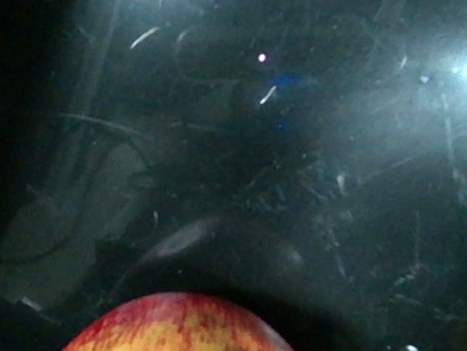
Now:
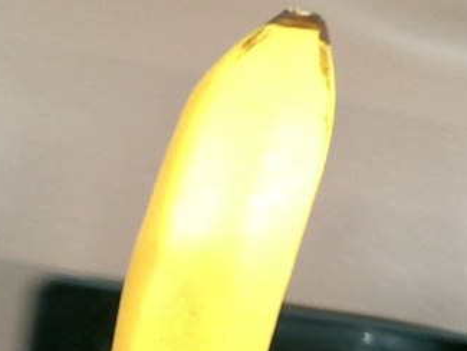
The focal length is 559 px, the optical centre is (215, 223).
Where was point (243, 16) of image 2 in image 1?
out of view
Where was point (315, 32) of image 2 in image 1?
moved
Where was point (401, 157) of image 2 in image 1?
out of view
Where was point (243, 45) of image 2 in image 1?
moved
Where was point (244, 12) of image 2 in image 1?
out of view
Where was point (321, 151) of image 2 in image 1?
moved
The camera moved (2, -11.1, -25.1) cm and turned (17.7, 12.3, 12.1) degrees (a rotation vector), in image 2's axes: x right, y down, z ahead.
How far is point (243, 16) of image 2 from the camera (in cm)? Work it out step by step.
In image 1: out of view, so can't triangulate
Depth ≈ 41.0 cm
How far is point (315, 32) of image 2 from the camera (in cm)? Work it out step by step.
In image 1: it moved, so can't triangulate
Depth ≈ 12.4 cm
